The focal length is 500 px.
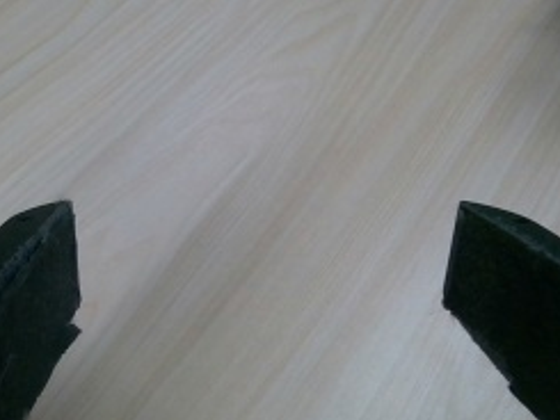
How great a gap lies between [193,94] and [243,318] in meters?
0.131

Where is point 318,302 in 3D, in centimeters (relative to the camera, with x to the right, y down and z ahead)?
(1.9, 4.6, 25.3)

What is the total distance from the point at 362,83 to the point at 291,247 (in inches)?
4.67

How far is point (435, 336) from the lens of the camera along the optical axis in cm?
25.9

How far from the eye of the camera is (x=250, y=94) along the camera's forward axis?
292mm

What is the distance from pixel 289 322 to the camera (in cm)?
24.5

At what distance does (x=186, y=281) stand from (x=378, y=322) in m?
0.098

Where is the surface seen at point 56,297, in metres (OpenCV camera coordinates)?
(-0.038, 0.015, 0.081)

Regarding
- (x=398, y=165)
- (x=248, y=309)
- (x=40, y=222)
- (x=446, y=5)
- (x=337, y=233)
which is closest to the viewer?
(x=40, y=222)

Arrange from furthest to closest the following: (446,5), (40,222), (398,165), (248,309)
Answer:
(446,5) > (398,165) > (248,309) > (40,222)

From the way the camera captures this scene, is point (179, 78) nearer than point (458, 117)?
Yes

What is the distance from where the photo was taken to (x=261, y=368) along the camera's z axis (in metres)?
0.235

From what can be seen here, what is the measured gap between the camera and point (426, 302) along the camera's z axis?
10.44 inches

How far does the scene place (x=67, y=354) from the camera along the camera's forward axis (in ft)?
0.717

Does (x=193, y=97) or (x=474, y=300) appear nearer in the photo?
(x=474, y=300)

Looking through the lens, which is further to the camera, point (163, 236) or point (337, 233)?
point (337, 233)

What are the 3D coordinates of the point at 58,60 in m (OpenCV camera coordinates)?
(-0.129, -0.087, 0.273)

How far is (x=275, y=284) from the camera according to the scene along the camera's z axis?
0.252 m

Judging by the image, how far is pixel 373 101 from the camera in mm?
308

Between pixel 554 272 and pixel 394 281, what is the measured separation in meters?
0.193

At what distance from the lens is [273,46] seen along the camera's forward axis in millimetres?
309

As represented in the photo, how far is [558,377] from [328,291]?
18.3 centimetres

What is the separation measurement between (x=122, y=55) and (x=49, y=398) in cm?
19.0
